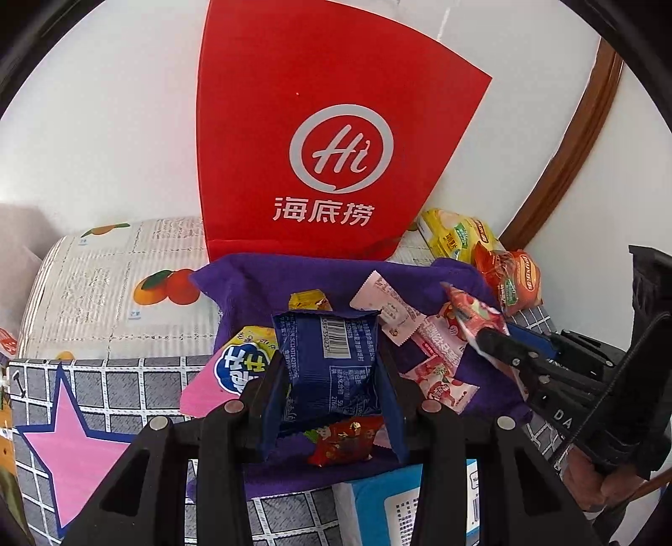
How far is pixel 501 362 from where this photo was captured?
0.151m

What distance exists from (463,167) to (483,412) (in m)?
0.389

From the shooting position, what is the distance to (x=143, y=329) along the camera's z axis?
0.205m

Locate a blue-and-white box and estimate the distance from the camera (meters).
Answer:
(403, 500), 0.128 meters

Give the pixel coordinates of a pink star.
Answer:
(72, 437)

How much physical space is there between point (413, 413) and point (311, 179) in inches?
7.39

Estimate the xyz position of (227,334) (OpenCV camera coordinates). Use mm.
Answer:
(-84, 34, 196)

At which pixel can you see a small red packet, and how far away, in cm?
(345,439), 15.4 cm

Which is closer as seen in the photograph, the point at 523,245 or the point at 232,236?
the point at 232,236

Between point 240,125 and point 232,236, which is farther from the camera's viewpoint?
point 232,236

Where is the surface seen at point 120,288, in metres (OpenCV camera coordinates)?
(-0.238, -0.004, 0.220)

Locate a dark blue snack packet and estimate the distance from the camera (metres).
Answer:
[336, 378], 0.108 metres

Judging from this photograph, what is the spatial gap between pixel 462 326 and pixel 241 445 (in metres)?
0.164

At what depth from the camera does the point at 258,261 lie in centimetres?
24.8

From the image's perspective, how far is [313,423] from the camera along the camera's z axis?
11.1cm

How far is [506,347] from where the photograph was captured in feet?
0.462

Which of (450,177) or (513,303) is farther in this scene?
(450,177)

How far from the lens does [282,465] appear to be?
158 mm

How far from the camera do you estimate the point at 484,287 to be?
31.6cm

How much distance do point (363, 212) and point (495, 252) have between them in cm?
25.1

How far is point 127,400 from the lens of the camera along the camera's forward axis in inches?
6.28
